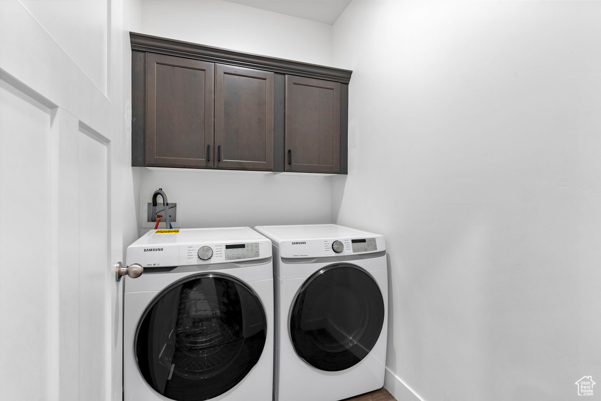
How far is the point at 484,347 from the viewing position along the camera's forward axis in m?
1.16

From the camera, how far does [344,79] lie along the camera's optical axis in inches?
86.2

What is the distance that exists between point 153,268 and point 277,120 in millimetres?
1224

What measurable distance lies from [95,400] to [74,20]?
80cm

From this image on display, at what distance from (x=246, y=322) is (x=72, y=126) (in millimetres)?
1189

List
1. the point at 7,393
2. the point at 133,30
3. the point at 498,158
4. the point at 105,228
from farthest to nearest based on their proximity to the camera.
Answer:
the point at 133,30, the point at 498,158, the point at 105,228, the point at 7,393

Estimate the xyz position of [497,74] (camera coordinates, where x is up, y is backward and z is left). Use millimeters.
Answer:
(484, -1113, -757)

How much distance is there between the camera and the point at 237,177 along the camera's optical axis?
2.24 m

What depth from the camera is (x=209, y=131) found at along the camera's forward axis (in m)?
1.86

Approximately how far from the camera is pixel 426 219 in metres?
1.46

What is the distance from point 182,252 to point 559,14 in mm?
1675

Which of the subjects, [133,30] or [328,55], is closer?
[133,30]

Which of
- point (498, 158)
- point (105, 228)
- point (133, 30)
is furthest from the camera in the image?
point (133, 30)

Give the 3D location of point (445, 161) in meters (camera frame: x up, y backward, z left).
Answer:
(0.18, -1.36, -0.68)

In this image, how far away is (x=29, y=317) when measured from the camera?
375 mm

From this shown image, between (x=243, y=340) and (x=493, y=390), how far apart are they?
42.5 inches

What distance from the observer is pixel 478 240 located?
119 cm

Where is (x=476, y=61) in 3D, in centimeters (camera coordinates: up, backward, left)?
(58, -120, -73)

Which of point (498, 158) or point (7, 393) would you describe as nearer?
point (7, 393)

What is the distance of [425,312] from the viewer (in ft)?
4.81

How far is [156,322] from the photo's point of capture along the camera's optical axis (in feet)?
4.34

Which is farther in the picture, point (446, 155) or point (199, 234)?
point (199, 234)

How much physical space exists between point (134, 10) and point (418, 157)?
189 centimetres
